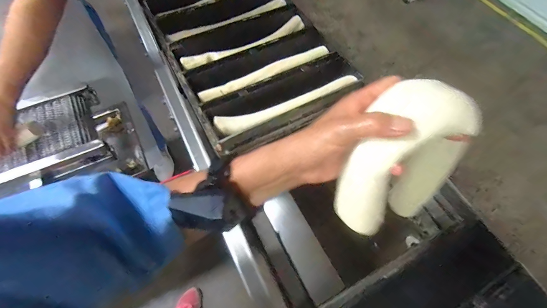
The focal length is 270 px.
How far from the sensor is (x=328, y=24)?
6.960 feet

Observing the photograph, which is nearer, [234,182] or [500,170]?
[234,182]

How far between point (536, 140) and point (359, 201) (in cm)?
206.8

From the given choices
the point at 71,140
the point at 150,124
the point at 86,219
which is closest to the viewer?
the point at 86,219

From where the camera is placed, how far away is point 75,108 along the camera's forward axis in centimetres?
72.1

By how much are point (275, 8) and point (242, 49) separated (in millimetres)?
183

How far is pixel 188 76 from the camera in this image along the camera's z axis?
62.0 cm

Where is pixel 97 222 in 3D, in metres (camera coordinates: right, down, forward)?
(-0.147, 0.057, 0.228)

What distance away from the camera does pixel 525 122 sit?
69.07 inches

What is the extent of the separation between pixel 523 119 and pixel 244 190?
2.24m

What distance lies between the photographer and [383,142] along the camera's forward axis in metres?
0.21

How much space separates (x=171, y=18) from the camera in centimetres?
73.2

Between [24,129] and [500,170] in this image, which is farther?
[500,170]

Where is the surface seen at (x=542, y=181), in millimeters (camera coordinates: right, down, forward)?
(1529, 156, 1552)

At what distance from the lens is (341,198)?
279mm

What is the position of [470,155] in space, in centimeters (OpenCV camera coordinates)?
(137.2, 1.0, 190.0)

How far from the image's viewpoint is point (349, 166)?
0.25m

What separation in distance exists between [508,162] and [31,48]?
229.9 centimetres

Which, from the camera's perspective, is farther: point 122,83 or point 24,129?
point 122,83

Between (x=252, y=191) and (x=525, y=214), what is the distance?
1.93 m

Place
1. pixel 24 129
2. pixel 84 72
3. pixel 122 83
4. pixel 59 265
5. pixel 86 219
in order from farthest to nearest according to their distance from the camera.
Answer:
pixel 122 83 > pixel 84 72 > pixel 24 129 > pixel 86 219 > pixel 59 265

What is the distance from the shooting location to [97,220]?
0.750 ft

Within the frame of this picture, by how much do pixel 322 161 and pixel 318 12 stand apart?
7.185 feet
